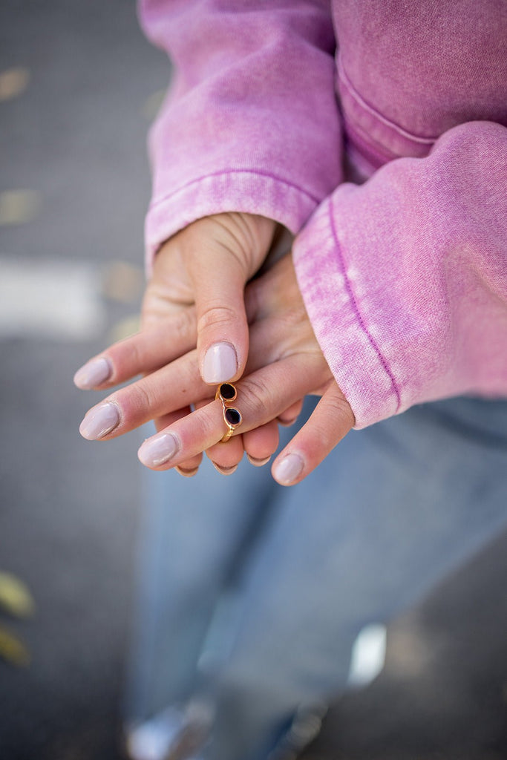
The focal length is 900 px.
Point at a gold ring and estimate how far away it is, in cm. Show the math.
Location: (229, 411)
Edges: (225, 382), (228, 439)
Apparent size = sqrt((228 - 225)^2 + (439 - 382)^2) = 57 px
True size ≈ 3.2 cm
Depth = focal length * true size / apparent size = 900 * 3.2 / 57 = 50.5 cm
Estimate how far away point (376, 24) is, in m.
0.507
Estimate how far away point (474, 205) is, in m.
0.490
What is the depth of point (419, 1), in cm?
49.2
